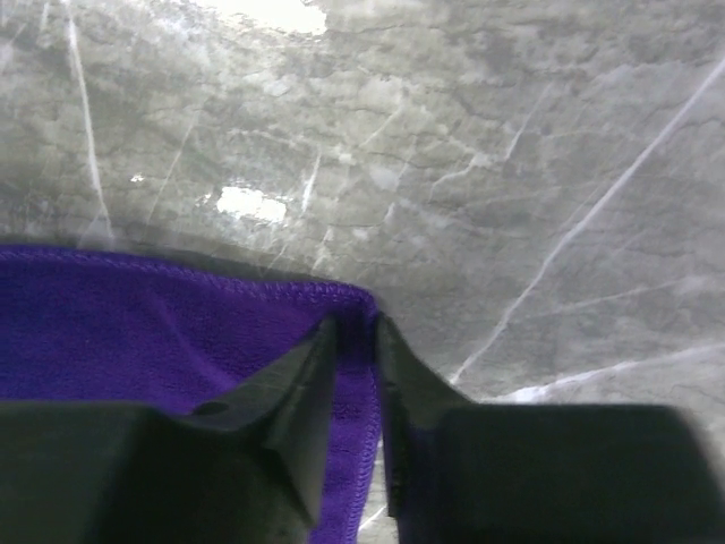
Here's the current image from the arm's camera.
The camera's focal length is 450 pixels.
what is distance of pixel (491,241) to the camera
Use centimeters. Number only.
13.4
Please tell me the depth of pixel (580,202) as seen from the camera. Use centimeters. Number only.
12.7
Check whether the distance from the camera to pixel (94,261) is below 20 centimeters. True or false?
True.
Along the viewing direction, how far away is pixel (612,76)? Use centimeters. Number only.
11.1
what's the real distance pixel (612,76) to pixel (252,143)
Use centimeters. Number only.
9.6
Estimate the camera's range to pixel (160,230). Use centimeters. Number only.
14.0
